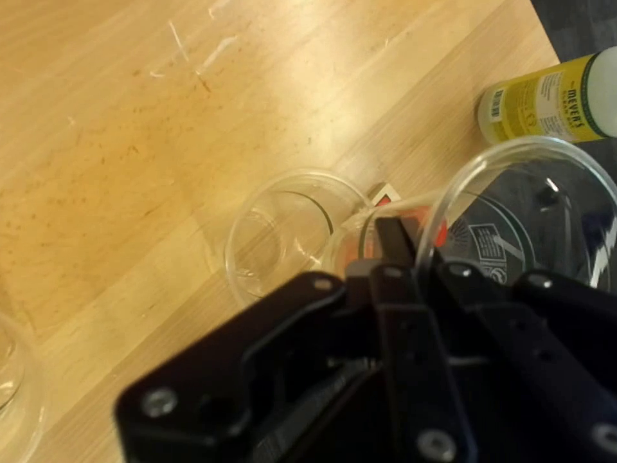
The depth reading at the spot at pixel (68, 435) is 0.314 meters.
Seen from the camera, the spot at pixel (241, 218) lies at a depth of 0.363 meters.
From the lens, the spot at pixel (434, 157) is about 0.444 meters away.
